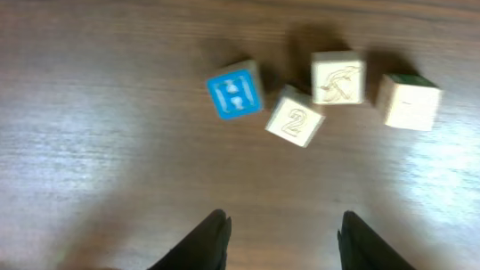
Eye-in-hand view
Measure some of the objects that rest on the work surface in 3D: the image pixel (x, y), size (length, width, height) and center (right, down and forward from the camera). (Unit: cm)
1. wooden alphabet block: [338, 77], [3.4, 3.2, 3.0], [6.7, -4.2, 19.3] cm
2. wooden alphabet block: [238, 91], [3.3, 3.3, 3.6], [0.0, -3.5, 20.8] cm
3. wooden alphabet block: [408, 102], [3.3, 3.3, 3.1], [11.7, -2.6, 19.1] cm
4. wooden alphabet block: [295, 118], [3.5, 3.5, 2.2], [4.2, -1.6, 21.6] cm

